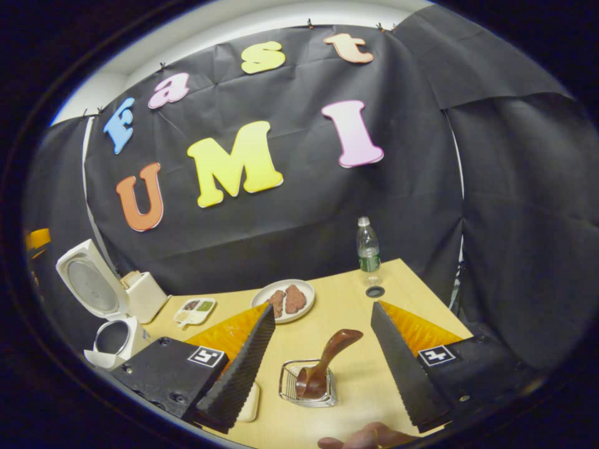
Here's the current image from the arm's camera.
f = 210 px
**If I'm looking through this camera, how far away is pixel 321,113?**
~0.655m

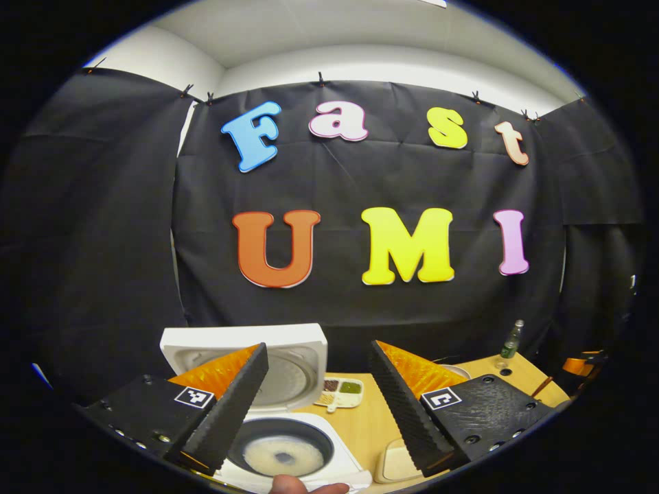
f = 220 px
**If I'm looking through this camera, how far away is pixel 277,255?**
~0.734m

